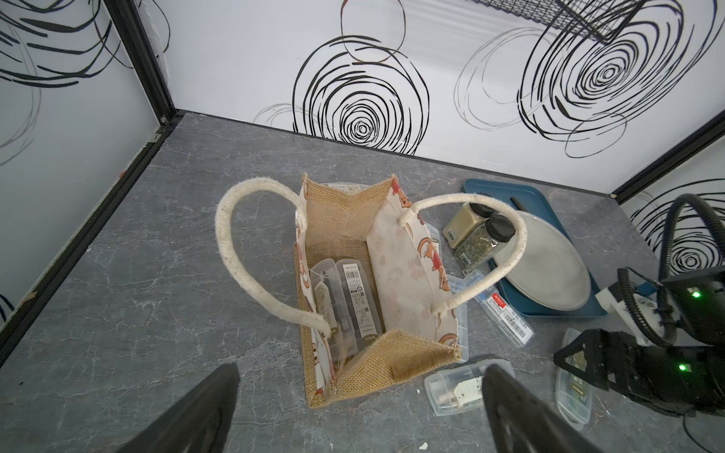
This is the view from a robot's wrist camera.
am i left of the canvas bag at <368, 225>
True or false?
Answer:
True
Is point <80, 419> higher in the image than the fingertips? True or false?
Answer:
False
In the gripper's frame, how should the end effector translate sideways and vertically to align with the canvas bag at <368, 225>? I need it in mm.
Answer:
Right: 13 millimeters, down: 84 millimeters
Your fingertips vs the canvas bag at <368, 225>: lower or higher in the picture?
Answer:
Lower
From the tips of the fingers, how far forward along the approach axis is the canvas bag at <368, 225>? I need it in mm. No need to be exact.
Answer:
289 millimeters
